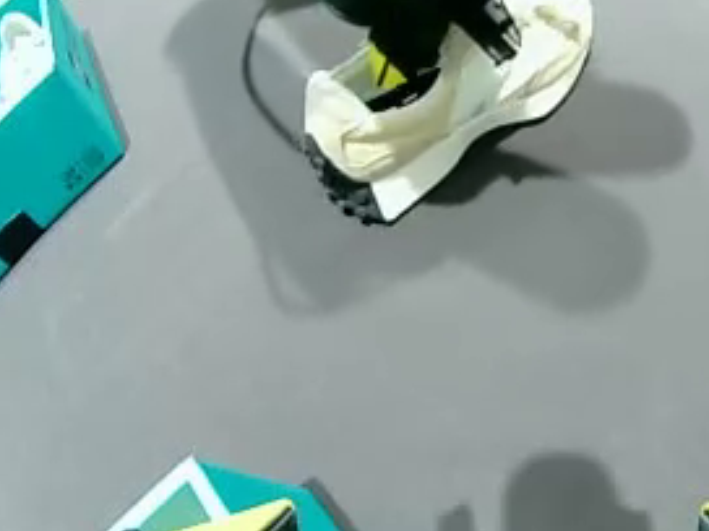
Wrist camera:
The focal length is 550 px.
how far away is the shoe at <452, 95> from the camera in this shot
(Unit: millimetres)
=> It's about 366 mm away.
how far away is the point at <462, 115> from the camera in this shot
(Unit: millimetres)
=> It's about 388 mm away.
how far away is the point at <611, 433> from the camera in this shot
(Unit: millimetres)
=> It's about 306 mm away.
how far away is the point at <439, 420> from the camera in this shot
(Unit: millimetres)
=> It's about 343 mm away.
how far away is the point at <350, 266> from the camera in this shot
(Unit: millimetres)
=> It's about 413 mm away.
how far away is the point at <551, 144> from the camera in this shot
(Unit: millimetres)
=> It's about 417 mm away.
